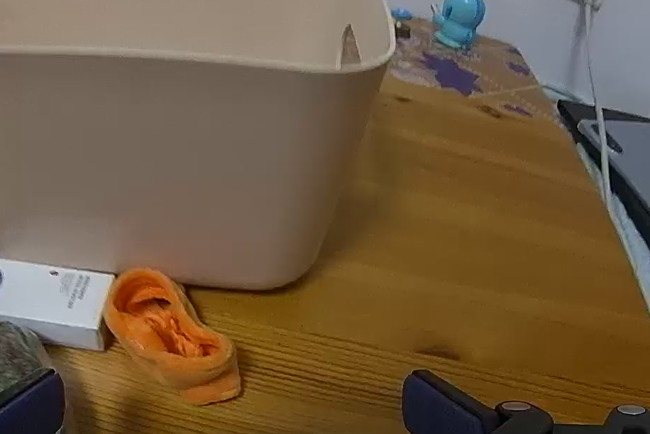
[request] If the left half of the photo were blacked out, could you still see the orange sock seen at (209, 360)?
[reply] No
[request] Viewing this image upside down (turned, not mirrored), which side of the orange sock seen at (209, 360) is the blue figurine on, left or right?
[reply] Left
[request] If x were measured leftward from the right edge, which of the beige plastic tub seen at (111, 97) and the image centre would have the higher x, the object or the centre?
[reply] The object
[request] If a photographer sorted just the blue figurine and the orange sock seen at (209, 360) into near and far layers, would the blue figurine go in the foreground or the background?
[reply] The background
[request] If detections are sorted by top-left-origin y in descending order, which comes first, the blue figurine or the orange sock seen at (209, 360)?
[reply] The orange sock
[request] With y pointing up, when moving the mouse from the orange sock seen at (209, 360) to the blue figurine, is the vertical offset positive or negative?
[reply] Positive
